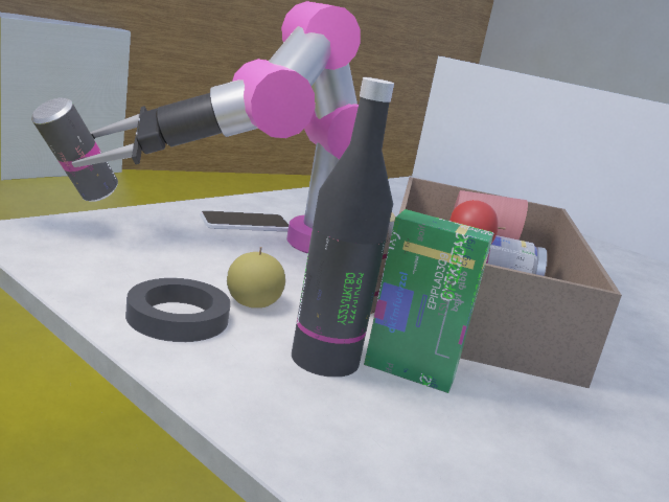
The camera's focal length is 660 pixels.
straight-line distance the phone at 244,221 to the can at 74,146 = 12.8 inches
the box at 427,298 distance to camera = 26.7 inches
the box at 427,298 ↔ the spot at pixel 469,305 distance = 1.7 inches
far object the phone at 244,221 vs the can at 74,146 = The phone
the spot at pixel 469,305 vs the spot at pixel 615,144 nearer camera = The spot at pixel 469,305
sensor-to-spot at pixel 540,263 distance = 36.8 inches
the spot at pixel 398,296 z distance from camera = 27.1 inches
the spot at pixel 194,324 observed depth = 27.6 inches
